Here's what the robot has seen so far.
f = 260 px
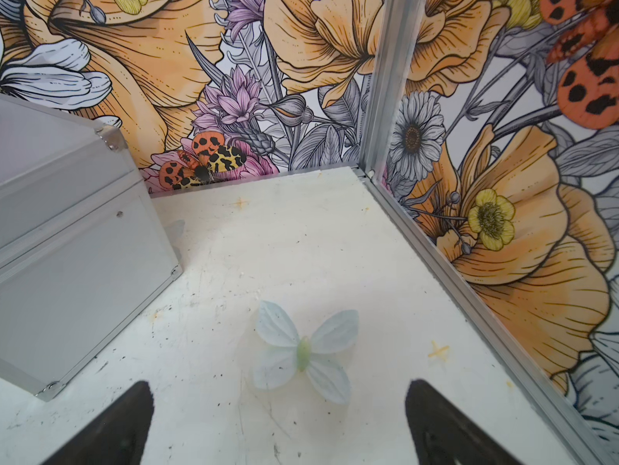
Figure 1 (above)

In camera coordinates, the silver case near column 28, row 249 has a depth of fifteen centimetres.
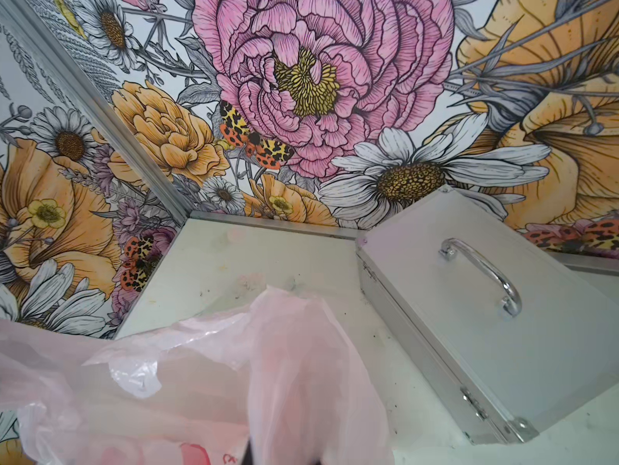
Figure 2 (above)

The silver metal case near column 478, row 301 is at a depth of thirty-one centimetres.
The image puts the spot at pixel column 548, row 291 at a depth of thirty centimetres.
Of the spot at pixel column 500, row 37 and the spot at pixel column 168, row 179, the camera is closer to the spot at pixel column 500, row 37.
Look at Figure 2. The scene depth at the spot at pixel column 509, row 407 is twenty-five centimetres.
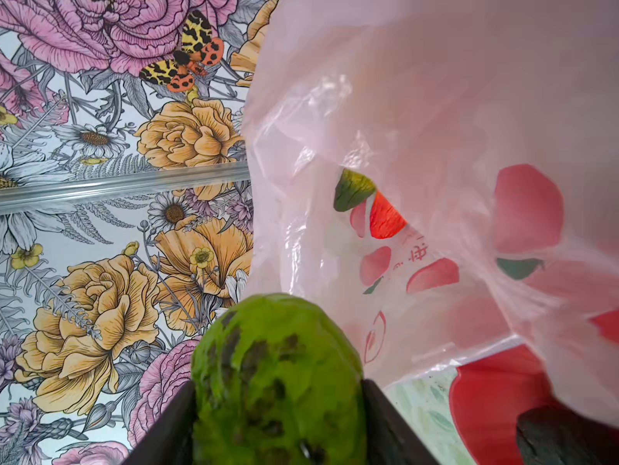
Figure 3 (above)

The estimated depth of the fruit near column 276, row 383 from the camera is seven centimetres.
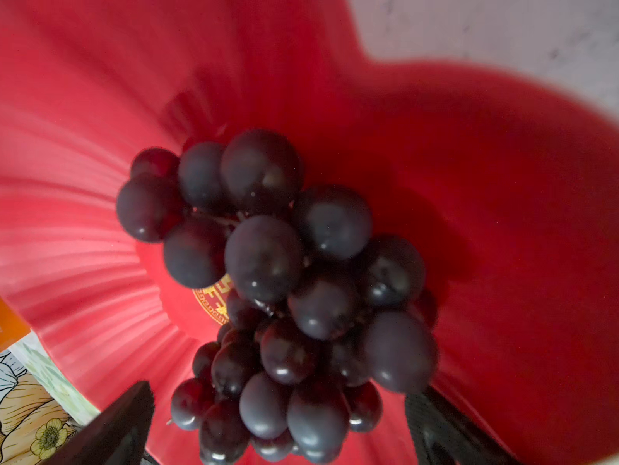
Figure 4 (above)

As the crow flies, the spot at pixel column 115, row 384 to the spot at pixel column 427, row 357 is twenty centimetres.
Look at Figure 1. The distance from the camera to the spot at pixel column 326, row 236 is thirty-five centimetres.
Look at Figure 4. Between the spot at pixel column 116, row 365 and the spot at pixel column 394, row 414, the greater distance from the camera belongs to the spot at pixel column 116, row 365.
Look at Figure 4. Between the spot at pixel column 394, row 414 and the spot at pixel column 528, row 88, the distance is twelve centimetres.
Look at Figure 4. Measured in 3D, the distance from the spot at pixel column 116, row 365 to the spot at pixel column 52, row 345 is four centimetres.
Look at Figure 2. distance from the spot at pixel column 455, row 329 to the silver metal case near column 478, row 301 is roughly four centimetres
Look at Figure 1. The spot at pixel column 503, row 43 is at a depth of twenty-nine centimetres.
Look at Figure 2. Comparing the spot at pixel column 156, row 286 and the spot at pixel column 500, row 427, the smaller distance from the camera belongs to the spot at pixel column 500, row 427.
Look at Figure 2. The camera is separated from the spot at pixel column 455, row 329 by thirty centimetres.
